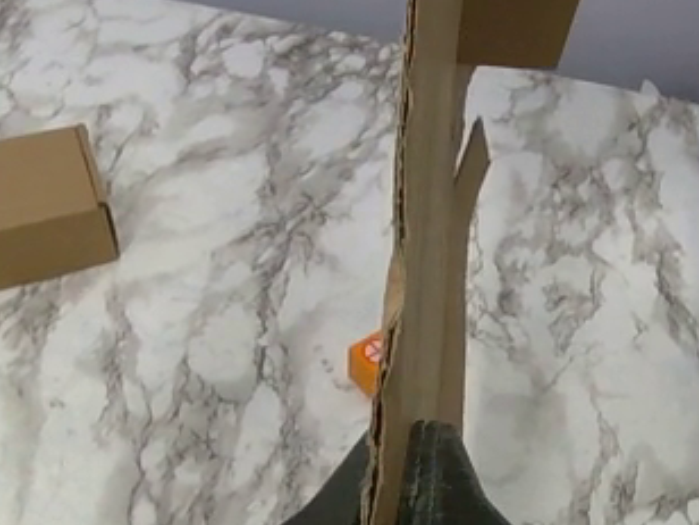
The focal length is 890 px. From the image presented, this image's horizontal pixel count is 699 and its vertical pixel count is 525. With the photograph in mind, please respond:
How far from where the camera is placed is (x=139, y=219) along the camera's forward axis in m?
0.69

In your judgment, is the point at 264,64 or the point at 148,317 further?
the point at 264,64

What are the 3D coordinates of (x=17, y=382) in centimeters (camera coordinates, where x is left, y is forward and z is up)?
(20.7, 58.0, -7.7)

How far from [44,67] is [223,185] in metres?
0.22

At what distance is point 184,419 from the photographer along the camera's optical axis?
1.842 ft

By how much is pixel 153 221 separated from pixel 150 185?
0.135 ft

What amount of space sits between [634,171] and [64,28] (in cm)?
52.8

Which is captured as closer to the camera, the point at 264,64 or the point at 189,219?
the point at 189,219

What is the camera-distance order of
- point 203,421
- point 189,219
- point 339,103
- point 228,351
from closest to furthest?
point 203,421
point 228,351
point 189,219
point 339,103

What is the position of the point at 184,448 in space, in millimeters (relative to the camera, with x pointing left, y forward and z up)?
(99, 547, -113)

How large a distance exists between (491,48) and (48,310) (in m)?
0.42

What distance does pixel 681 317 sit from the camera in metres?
0.62

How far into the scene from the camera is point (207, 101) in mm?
788

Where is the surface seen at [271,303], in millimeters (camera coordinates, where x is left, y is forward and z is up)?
(53, 628, -29)

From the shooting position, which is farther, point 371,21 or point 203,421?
point 371,21

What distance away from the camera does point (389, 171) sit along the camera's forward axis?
726mm

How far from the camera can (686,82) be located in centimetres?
85.0

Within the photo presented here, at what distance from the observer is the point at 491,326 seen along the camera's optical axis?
24.29 inches

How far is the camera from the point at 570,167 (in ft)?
2.43

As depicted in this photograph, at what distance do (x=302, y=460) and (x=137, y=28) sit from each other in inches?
19.38

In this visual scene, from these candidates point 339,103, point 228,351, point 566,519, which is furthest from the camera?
point 339,103

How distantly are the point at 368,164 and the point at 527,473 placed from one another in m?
0.30

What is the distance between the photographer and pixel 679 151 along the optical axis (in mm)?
758
